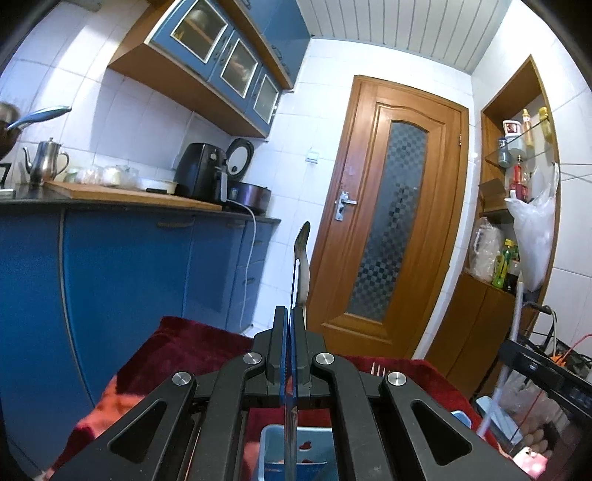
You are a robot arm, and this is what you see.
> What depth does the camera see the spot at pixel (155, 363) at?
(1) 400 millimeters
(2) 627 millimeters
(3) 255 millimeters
3
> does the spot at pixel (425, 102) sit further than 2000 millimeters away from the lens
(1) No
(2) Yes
1
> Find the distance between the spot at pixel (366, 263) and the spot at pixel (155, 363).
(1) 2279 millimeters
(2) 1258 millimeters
2
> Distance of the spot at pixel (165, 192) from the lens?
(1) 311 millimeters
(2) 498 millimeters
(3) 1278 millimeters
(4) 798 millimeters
4
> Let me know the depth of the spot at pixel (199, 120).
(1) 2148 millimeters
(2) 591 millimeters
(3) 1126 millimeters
3
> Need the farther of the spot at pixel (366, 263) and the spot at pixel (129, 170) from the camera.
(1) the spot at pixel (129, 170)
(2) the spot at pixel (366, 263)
2
